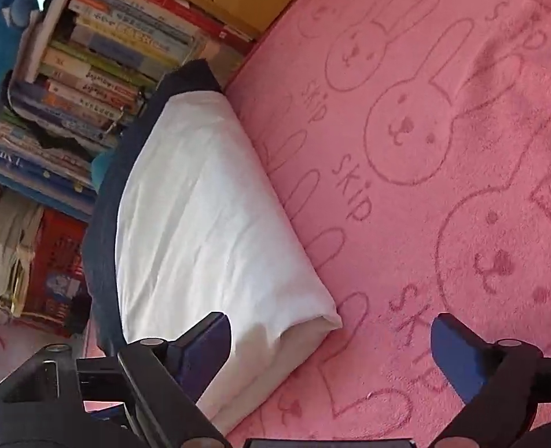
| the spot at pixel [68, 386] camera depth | 7.2 centimeters |
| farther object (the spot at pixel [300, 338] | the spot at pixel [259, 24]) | the spot at pixel [259, 24] |
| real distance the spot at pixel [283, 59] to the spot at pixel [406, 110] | 19.5 centimeters |
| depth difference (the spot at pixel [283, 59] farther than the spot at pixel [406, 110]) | 15.7 centimeters |
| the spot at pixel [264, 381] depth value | 23.1 centimeters |
